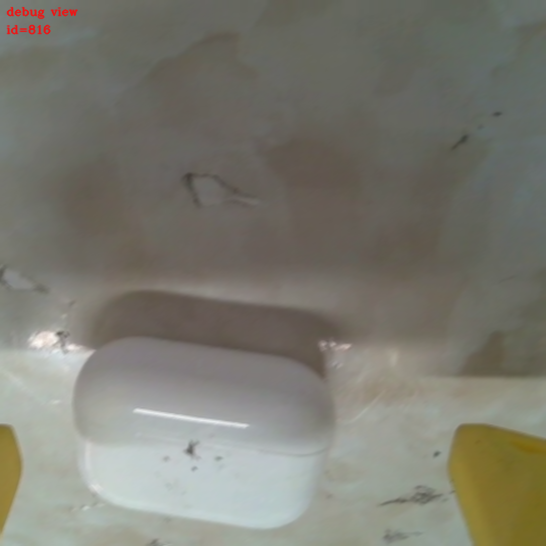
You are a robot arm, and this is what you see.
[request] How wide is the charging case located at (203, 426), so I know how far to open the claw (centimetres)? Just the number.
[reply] 5.9
